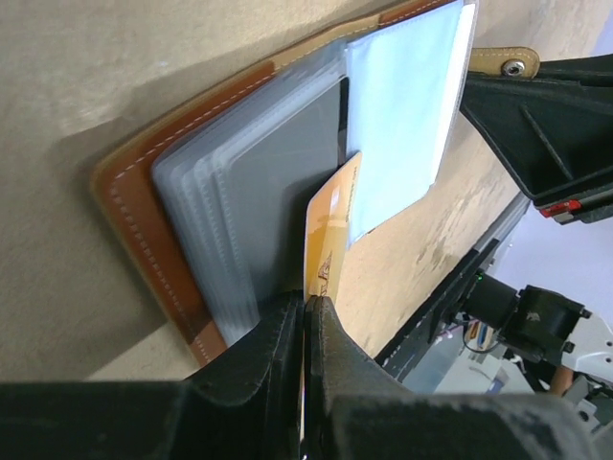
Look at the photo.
the spot at (582, 116) vs the orange-yellow credit card near (334, 225) nearer: orange-yellow credit card near (334, 225)
d(the orange-yellow credit card near (334, 225), the blue card near (399, 106)) (centimetres): 5.4
the spot at (87, 73) depth from viewpoint (centimetres): 8.2
the blue card near (399, 106) z-depth (centimetres): 16.1
estimated depth of the spot at (599, 86) (centimetres): 18.0
d(the spot at (582, 116), the spot at (87, 73)) (centimetres): 20.5
sensor-to-spot at (95, 201) distance (centimetres): 9.5
spatial distance the spot at (213, 118) to the spot at (512, 69) (centimetres): 16.0
